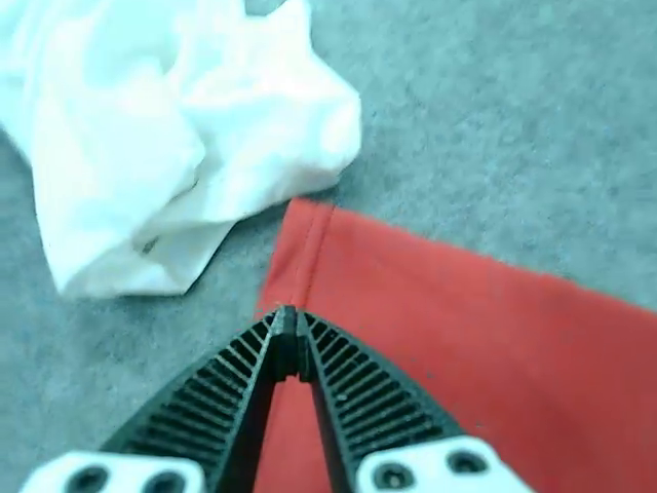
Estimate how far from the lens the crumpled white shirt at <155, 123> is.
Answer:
0.177 m
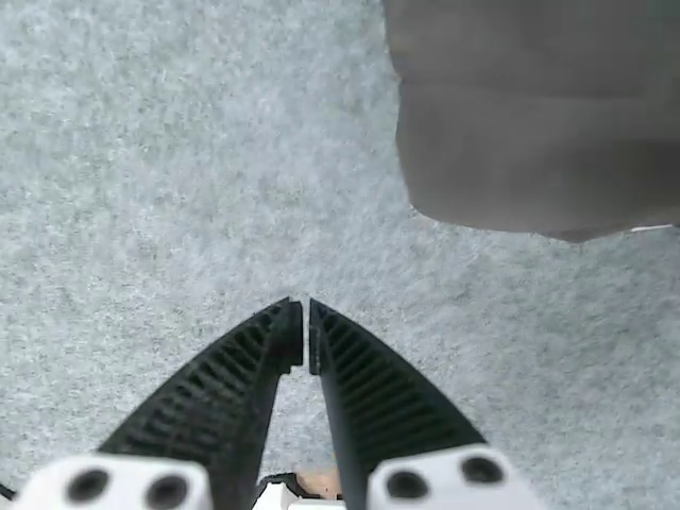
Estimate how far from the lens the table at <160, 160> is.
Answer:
0.184 m
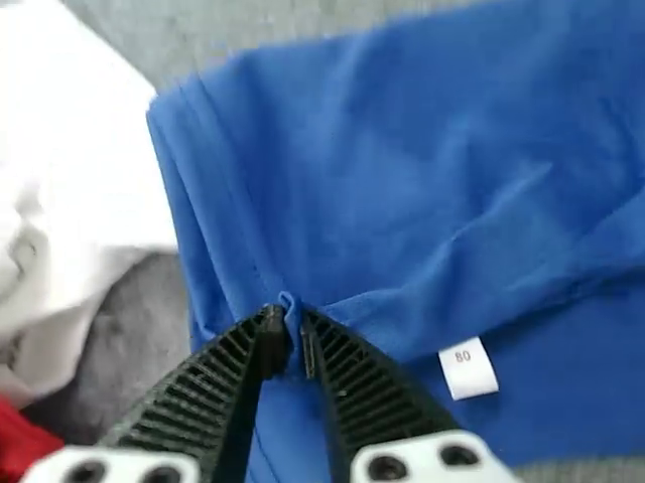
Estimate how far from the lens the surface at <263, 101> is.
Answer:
0.156 m
